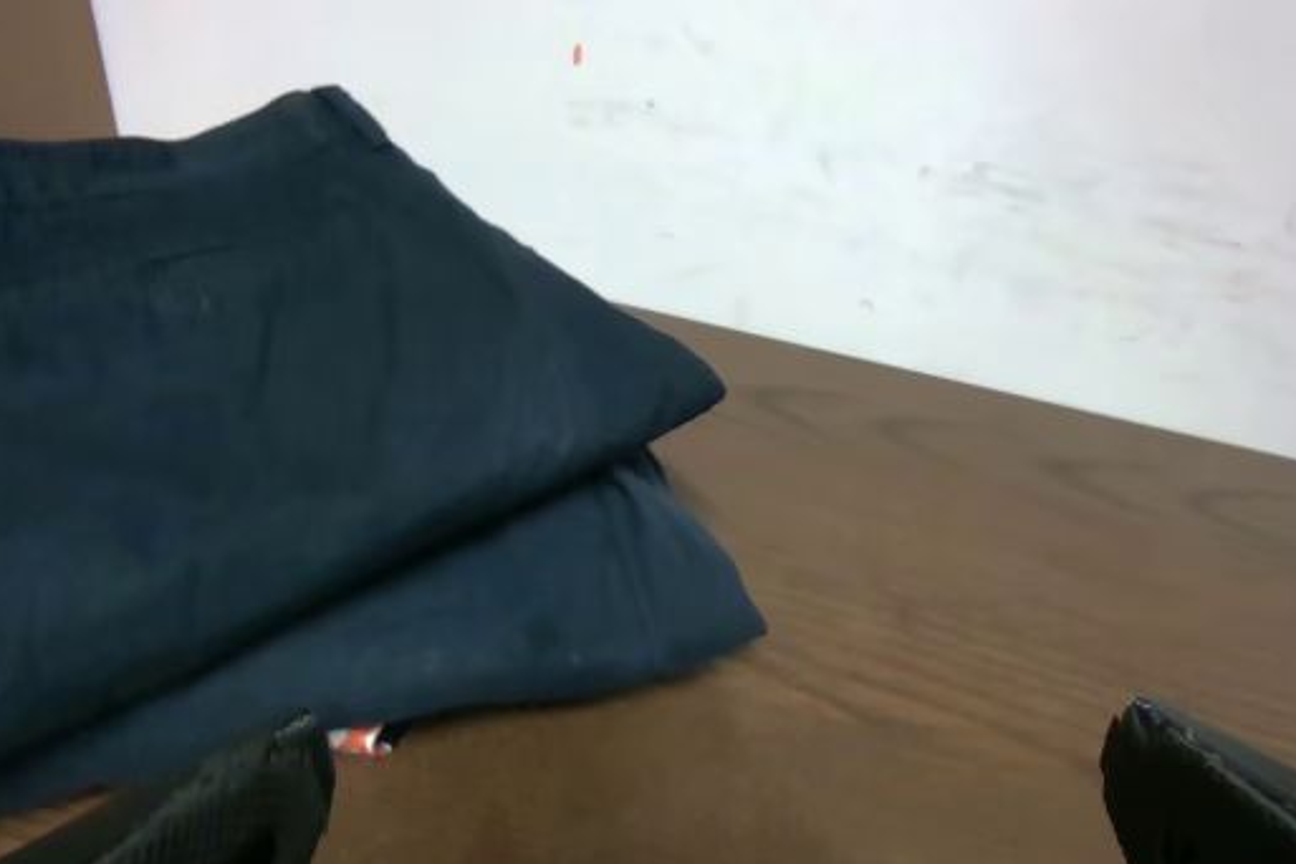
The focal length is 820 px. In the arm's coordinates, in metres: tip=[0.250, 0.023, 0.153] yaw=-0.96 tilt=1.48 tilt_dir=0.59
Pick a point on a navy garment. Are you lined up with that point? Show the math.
Navy garment: pixel (264, 375)
Going straight down, the gripper lands: below the picture
Error right in the picture ≈ -0.126 m
Error up in the picture ≈ 0.157 m
Picture right, in the arm's axes = (cos(yaw), sin(yaw)) = (cos(-0.96), sin(-0.96)) = (0.574, -0.819)
Picture up, in the arm's axes = (-sin(yaw), cos(yaw)) = (0.819, 0.574)
Move = error right × picture right + error up × picture up = -0.126 × (0.574, -0.819) + 0.157 × (0.819, 0.574) = (0.056, 0.193) m
Target = tip + move = (0.250, 0.023) + (0.056, 0.193) = (0.306, 0.216) m
Length of the move = √(0.056² + 0.193²) = 0.201 m
Lined up (within 0.02 m)? 0.201 ≥ 0.02, so no
